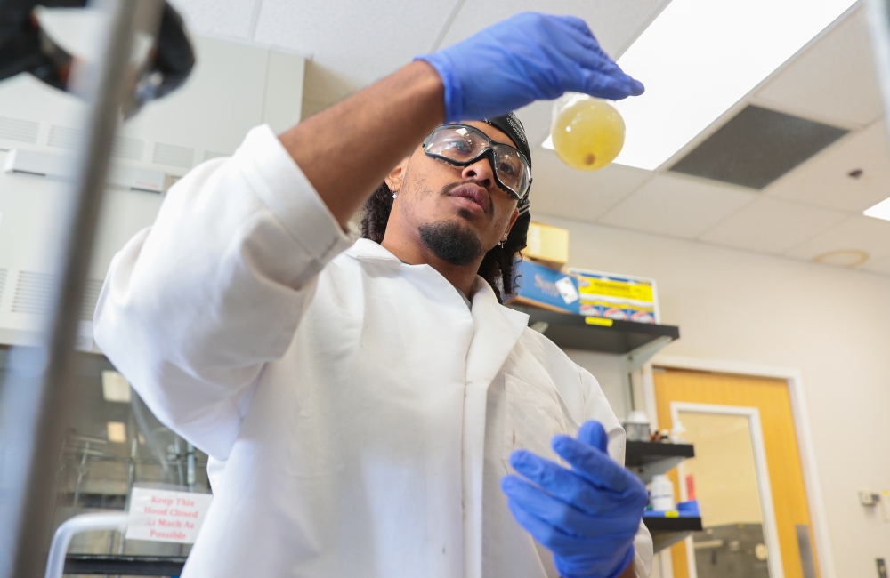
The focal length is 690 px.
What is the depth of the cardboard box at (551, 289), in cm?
298.4
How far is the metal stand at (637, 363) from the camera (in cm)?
338.7
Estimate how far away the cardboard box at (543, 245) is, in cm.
299.8
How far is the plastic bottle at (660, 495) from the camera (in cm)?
290.8
